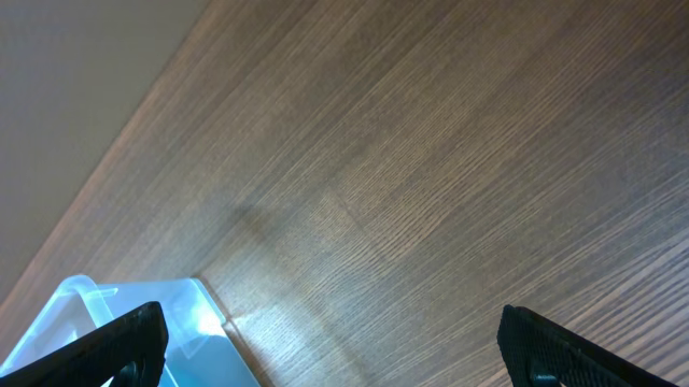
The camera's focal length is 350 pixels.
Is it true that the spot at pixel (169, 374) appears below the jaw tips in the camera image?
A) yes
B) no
A)

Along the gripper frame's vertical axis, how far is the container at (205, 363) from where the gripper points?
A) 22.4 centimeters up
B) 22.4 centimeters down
B)

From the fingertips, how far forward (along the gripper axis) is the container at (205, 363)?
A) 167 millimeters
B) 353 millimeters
A)

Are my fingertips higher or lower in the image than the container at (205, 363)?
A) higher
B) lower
A)

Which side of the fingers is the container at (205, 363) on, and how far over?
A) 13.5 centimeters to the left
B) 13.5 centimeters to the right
A)

